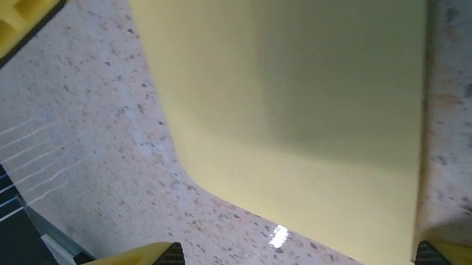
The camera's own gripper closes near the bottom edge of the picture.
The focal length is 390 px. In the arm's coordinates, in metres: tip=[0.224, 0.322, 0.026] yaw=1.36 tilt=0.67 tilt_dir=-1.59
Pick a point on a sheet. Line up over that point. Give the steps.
Sheet: pixel (283, 42)
Going straight down, the gripper lands at: (344, 212)
Offset right in the image: about -0.019 m
Offset up in the image: about 0.044 m
Image right, in the arm's axes = (cos(yaw), sin(yaw)) = (cos(1.36), sin(1.36)) = (0.209, 0.978)
Image up, in the arm's axes = (-sin(yaw), cos(yaw)) = (-0.978, 0.209)
Move = offset right * image right + offset up * image up = -0.019 * (0.209, 0.978) + 0.044 * (-0.978, 0.209) = (-0.047, -0.009) m
Target = tip + move = (0.224, 0.322) + (-0.047, -0.009) = (0.177, 0.313) m
Length of the move = sqrt((-0.047)^2 + (-0.009)^2) = 0.048 m
Already lined up (within 0.02 m)? 0.048 >= 0.02, so no
